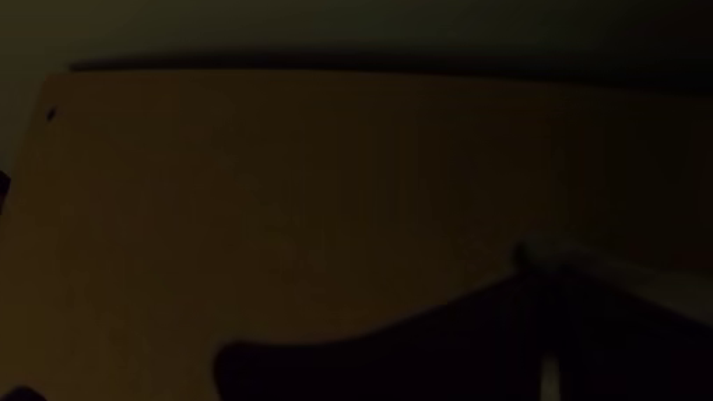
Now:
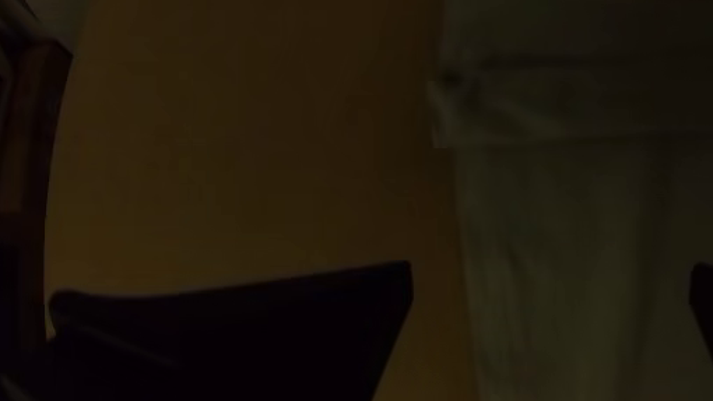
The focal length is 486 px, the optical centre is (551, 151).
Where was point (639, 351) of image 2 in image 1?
out of view
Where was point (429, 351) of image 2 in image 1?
out of view
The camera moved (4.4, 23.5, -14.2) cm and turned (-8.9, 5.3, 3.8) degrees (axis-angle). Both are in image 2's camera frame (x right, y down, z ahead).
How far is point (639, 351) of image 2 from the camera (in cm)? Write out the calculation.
Same point in image 1: out of view, so can't triangulate
Depth by eye ~ 22.8 cm
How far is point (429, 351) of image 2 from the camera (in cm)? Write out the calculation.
Same point in image 1: out of view, so can't triangulate
Depth by eye ~ 20.9 cm
